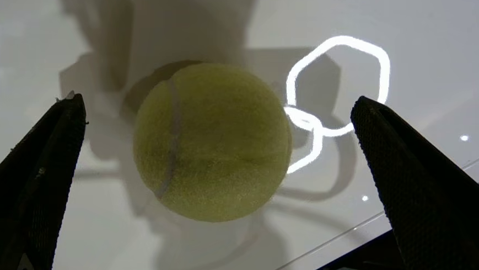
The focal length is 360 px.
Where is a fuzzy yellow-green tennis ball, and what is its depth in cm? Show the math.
Pixel: (213, 137)
Edges: (134, 136), (290, 149)
Size in the image = √((290 - 134)² + (149 - 136)²) = 157 px
Physical size ≈ 5.6 cm
Depth = focal length × physical size / size in the image = 360 × 5.6 / 157 = 12.8 cm
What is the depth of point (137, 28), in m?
0.16
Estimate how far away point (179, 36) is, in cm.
16.1
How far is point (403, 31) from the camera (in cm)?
16.6
